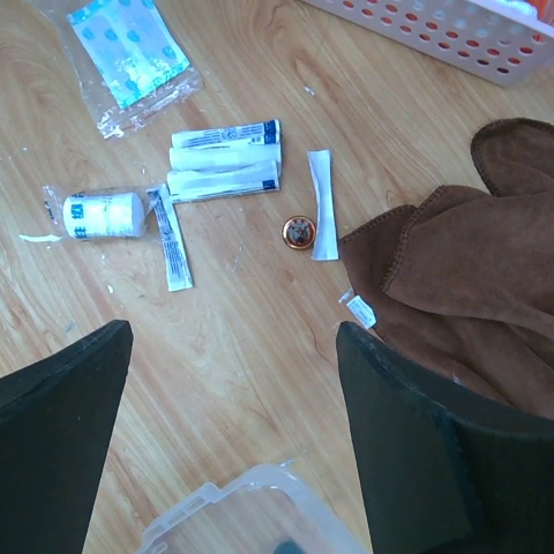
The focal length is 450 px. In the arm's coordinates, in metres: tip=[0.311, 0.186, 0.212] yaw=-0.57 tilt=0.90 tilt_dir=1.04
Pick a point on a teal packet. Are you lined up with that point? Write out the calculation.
Teal packet: pixel (133, 69)
Going straight down, the gripper lands at: (254, 307)
Gap right in the picture ≈ -0.097 m
Gap up in the picture ≈ 0.187 m
Picture right, in the arm's axes = (cos(yaw), sin(yaw)) = (cos(-0.57), sin(-0.57)) = (0.842, -0.540)
Picture up, in the arm's axes = (-sin(yaw), cos(yaw)) = (0.540, 0.842)
Move = gap right × picture right + gap up × picture up = -0.097 × (0.842, -0.540) + 0.187 × (0.540, 0.842) = (0.019, 0.210) m
Goal = tip + move = (0.311, 0.186) + (0.019, 0.210) = (0.330, 0.396) m
Length of the move = √(0.019² + 0.210²) = 0.211 m
Lined up (within 0.02 m)? 0.211 ≥ 0.02, so no
